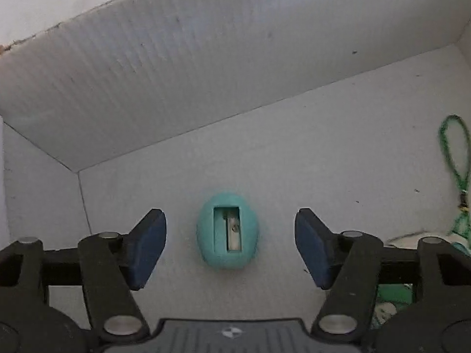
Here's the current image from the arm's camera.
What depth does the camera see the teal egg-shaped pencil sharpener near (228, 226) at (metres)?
The teal egg-shaped pencil sharpener near (228, 226) sits about 0.177 metres away.
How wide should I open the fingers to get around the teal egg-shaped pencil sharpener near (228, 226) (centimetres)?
3.1 centimetres, roughly.
